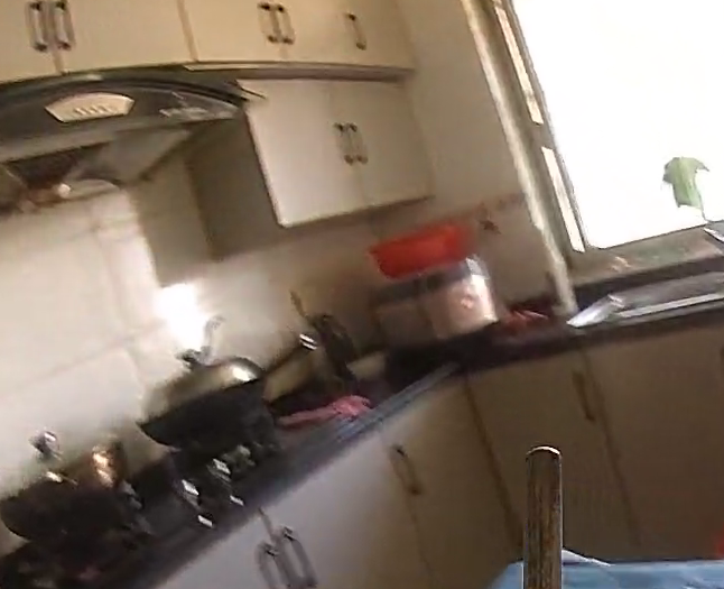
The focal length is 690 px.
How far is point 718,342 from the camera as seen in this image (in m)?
1.362

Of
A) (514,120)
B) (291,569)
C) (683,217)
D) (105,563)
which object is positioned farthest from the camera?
(514,120)

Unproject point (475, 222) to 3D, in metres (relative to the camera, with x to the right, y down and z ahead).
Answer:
(0.372, -0.245, 2.299)

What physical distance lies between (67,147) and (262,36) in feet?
2.252

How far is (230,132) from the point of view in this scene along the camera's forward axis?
184.4 centimetres

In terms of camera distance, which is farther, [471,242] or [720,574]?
[471,242]

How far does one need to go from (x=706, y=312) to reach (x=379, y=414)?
2.508ft

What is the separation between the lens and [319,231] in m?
2.288

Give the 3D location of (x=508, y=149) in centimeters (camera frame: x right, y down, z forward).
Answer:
(45.1, -48.1, 218.7)

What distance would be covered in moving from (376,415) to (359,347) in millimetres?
657

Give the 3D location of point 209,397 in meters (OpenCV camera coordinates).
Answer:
(-0.325, 0.202, 1.420)

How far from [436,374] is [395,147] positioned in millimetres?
882

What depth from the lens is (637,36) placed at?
1.960 meters

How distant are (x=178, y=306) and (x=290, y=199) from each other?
41.4 cm

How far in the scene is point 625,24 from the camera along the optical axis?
1.976 m

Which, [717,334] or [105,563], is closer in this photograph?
[105,563]

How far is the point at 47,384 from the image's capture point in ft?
4.992

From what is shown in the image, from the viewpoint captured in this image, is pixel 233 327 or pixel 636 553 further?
pixel 233 327

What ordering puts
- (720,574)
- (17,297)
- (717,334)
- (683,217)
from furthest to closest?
(683,217), (17,297), (717,334), (720,574)

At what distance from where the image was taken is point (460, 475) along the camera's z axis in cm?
169.3

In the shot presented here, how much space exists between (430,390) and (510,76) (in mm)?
1151

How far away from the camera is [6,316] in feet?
4.869

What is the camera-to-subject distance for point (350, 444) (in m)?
1.438
